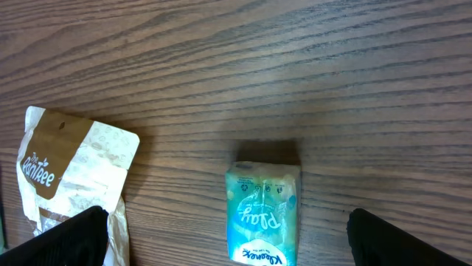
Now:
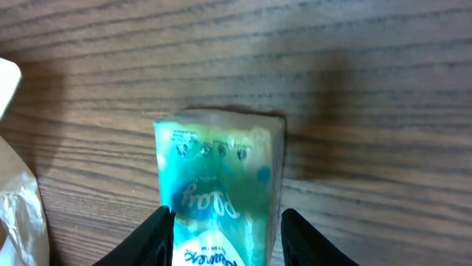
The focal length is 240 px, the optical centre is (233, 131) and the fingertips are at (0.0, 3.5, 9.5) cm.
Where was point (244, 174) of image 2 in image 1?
[281, 200]
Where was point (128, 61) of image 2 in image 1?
[198, 128]
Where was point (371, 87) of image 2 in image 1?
[344, 144]
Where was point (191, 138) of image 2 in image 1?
[249, 181]
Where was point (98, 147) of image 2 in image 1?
[173, 181]
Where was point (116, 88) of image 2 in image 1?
[189, 144]
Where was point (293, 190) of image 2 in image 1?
[303, 205]
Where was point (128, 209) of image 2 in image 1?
[192, 223]
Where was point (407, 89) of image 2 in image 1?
[363, 145]
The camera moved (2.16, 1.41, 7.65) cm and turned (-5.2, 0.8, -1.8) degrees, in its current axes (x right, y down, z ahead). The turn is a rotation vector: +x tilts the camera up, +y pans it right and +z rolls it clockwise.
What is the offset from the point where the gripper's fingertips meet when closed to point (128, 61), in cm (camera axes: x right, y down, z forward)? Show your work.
Same point in image 1: (198, 128)
Lens distortion: small
With the camera's turn undone = (198, 128) rotated by (5.2, -0.8, 1.8) degrees = (195, 105)
Disparity in x = 195 - 128 = 67 px
Pixels from centre = 195 - 233 = -38 px
Depth = (focal length * move right - pixels from centre * move ahead) / disparity = (240 * 2.16 - (-38) * 7.65) / 67 = (518.4 - (-290.7)) / 67 = 809.1 / 67 = 12.1 cm
Right of the camera = (x - centre x) * depth / focal length = (128 - 233) * 12.1 / 240 = -5.3 cm
Down from the camera = (y - centre y) * depth / focal length = (61 - 131) * 12.1 / 240 = -3.5 cm
Offset = (right, down, depth) - fingertips = (-5.3, -3.5, 12.1) - (0.0, 3.5, 9.5) = (-5.3, -7.0, 2.6) cm
Between the fingers? no
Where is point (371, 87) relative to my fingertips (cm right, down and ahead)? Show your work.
Same point in image 1: (344, 144)
Lens distortion: small
With the camera's turn undone = (344, 144) rotated by (5.2, -0.8, 1.8) degrees = (340, 126)
Disparity in y = 126 - 87 = 39 px
Pixels from centre = 126 - 131 = -5 px
Depth = (focal length * move down - pixels from centre * move ahead) / disparity = (240 * 1.41 - (-5) * 7.65) / 39 = (338.4 - (-38.25)) / 39 = 376.65 / 39 = 9.7 cm
Right of the camera = (x - centre x) * depth / focal length = (371 - 233) * 9.7 / 240 = 5.6 cm
Down from the camera = (y - centre y) * depth / focal length = (87 - 131) * 9.7 / 240 = -1.8 cm
Offset = (right, down, depth) - fingertips = (5.6, -1.8, 9.7) - (0.0, 3.5, 9.5) = (5.6, -5.3, 0.2) cm
Between the fingers? no
